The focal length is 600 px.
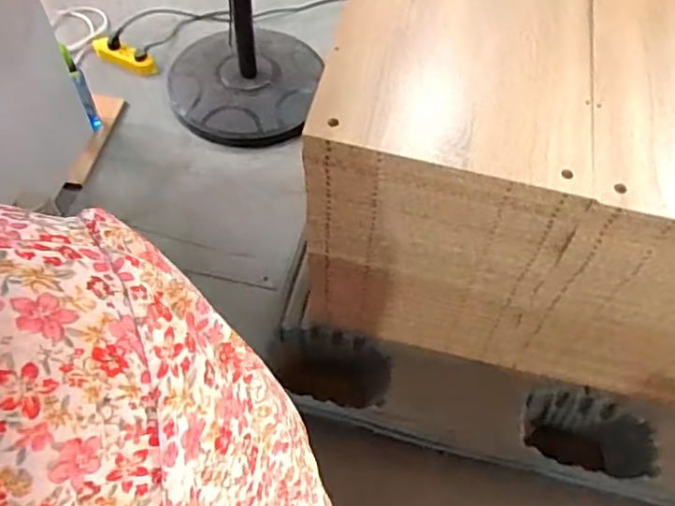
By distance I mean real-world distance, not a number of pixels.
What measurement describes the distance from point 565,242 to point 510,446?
422 mm

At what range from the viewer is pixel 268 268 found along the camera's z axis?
1.384 metres

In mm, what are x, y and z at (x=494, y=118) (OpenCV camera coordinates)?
(196, -168, 747)

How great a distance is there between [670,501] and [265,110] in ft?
3.955

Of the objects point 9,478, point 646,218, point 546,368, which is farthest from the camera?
point 546,368

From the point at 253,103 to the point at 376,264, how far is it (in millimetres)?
791

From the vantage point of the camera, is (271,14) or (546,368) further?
(271,14)

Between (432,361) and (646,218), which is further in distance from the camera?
(432,361)

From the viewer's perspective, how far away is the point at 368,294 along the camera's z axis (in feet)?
3.259

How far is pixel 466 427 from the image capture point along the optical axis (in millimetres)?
1040

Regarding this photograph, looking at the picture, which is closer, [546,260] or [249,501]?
[249,501]

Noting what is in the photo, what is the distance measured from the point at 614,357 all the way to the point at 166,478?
977 mm

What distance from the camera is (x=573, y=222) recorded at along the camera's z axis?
739 millimetres

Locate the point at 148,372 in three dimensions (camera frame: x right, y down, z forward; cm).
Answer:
(-5.5, 3.5, 17.3)

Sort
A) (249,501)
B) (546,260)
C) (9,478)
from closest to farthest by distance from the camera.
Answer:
(9,478)
(249,501)
(546,260)

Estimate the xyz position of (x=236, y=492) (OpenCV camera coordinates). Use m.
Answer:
(-0.036, 0.085, 0.212)

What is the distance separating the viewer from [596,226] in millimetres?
732

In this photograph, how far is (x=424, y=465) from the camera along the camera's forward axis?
116.3 cm

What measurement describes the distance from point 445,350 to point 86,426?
3.220ft

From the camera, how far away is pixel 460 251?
33.16 inches

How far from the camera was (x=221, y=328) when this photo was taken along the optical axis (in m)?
0.207

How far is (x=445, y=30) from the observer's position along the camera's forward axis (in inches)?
32.26

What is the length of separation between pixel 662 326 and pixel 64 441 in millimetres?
925
